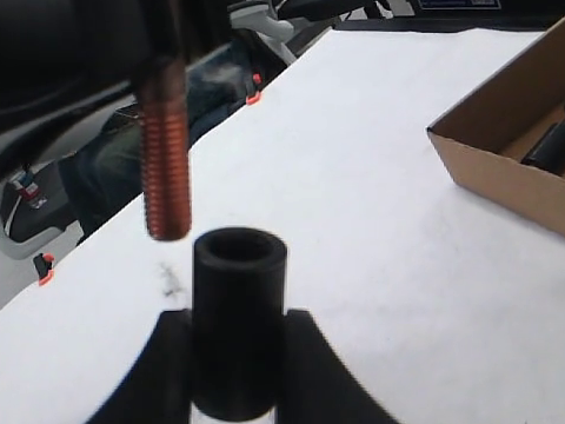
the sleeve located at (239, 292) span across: 17 mm
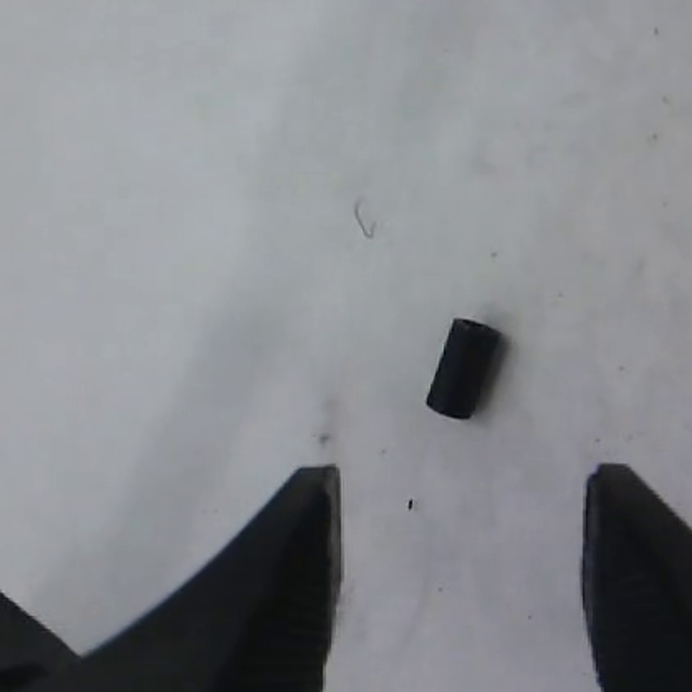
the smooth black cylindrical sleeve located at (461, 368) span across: 18 mm
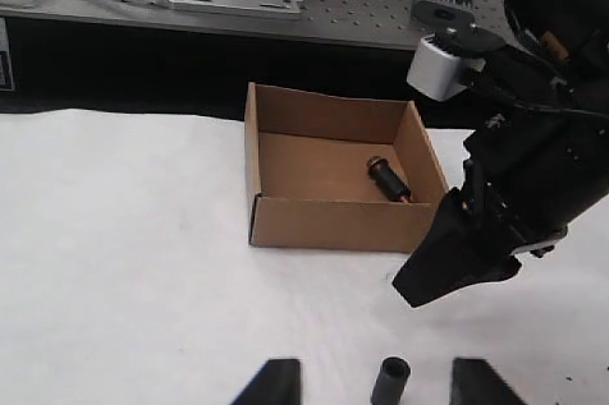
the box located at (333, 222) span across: 155 mm
